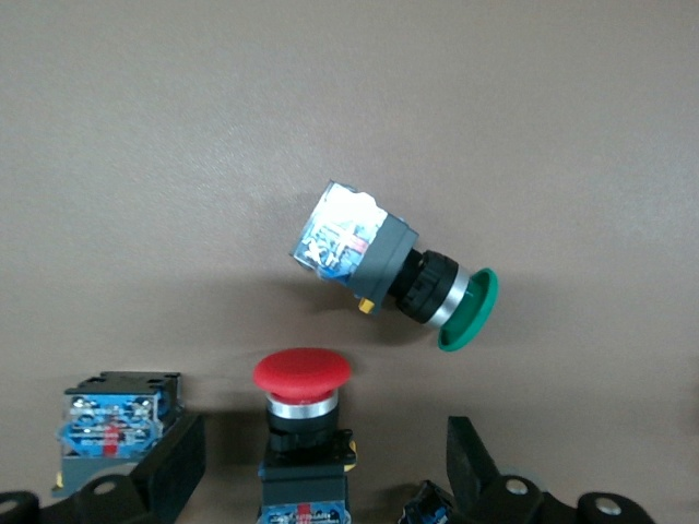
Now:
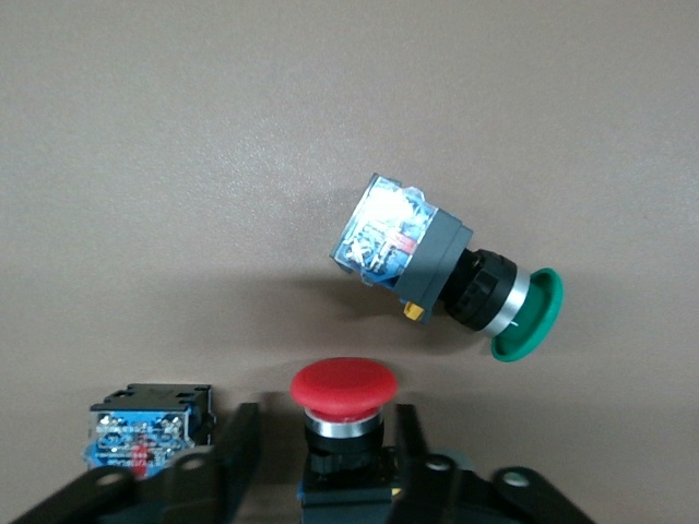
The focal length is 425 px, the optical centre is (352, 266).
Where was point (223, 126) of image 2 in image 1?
[194, 132]
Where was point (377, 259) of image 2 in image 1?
[332, 257]
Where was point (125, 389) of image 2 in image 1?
[98, 376]
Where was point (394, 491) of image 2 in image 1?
[346, 468]
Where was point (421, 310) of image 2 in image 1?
[371, 304]
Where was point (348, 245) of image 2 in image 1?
[307, 244]
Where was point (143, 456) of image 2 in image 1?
[114, 436]
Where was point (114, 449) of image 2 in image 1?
[87, 429]
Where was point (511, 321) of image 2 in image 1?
[452, 315]
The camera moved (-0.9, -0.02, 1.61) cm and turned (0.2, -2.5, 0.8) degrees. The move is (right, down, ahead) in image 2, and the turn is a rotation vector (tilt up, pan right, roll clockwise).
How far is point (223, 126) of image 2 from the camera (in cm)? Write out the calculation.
Match in image 1: (194, 132)
Lens distortion: small
Corrected for the turn = (194, 132) rotated by (-0.2, 2.5, -0.8) degrees = (213, 138)
Shift in y = 138 - 126 = 12 px
Pixels from centre = 138 - 266 = -128 px
Depth = (focal length × move down - pixels from centre × move ahead) / shift = (425 × (-0.02) - (-128) × 1.61) / 12 = (-8.5 - (-206.08)) / 12 = 197.58 / 12 = 16.5 cm
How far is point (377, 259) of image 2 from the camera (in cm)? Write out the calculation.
Match in image 1: (332, 257)
Lens distortion: small
Corrected for the turn = (332, 257) rotated by (-0.2, 2.5, -0.8) degrees = (350, 259)
Shift in x = 350 - 377 = -27 px
Pixels from centre = 350 - 352 = -2 px
Depth = (focal length × move right - pixels from centre × move ahead) / shift = (425 × (-0.9) - (-2) × 1.61) / (-27) = (-382.5 - (-3.22)) / (-27) = -379.28 / (-27) = 14.0 cm
